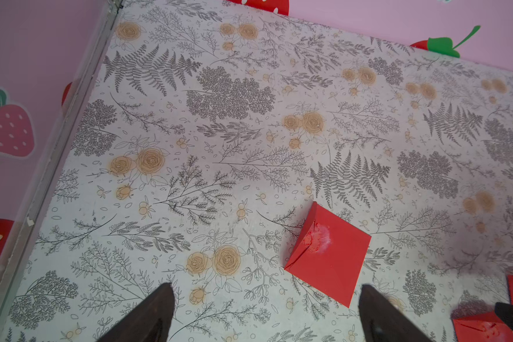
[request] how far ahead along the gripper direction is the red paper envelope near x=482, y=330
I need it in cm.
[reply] 9.9 cm
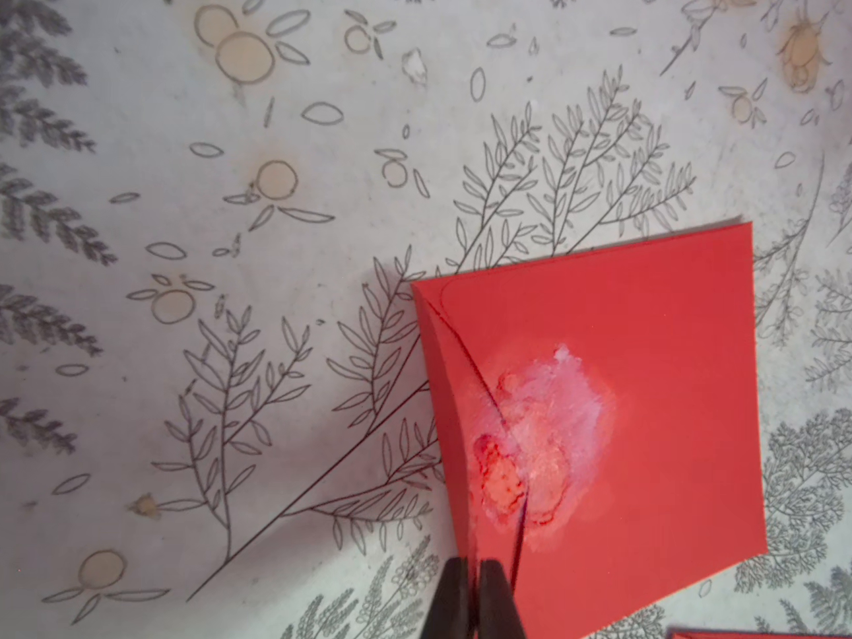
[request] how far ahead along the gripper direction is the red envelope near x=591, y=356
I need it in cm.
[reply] 4.3 cm
